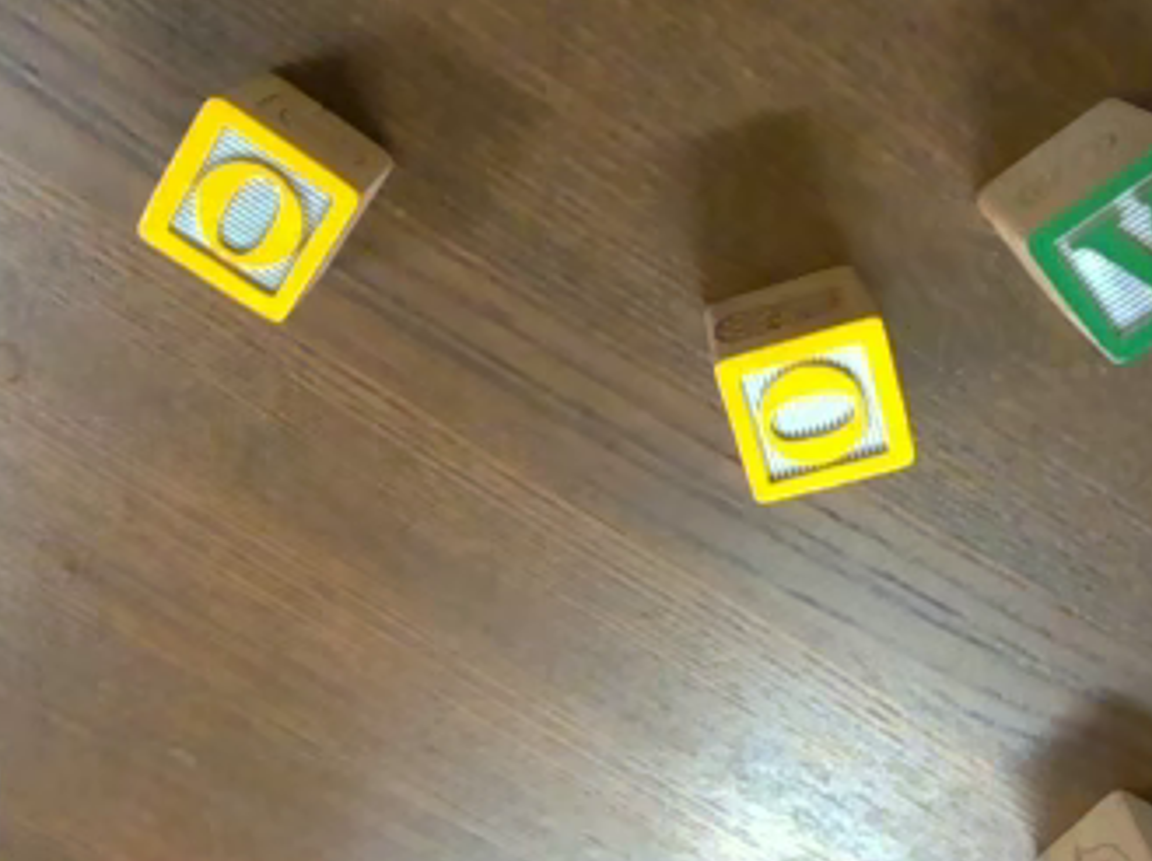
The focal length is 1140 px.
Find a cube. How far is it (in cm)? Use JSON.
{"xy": [800, 334], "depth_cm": 20.1}
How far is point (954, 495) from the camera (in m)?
0.241
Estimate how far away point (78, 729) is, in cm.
28.7
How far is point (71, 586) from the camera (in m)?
0.269
